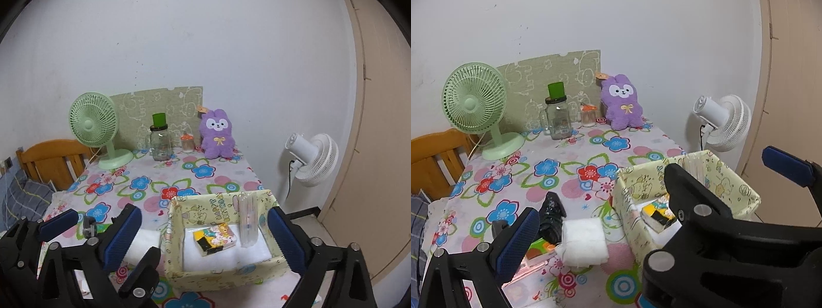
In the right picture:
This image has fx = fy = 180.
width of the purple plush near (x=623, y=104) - 4.9 in.
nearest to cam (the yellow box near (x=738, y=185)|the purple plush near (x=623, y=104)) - The yellow box.
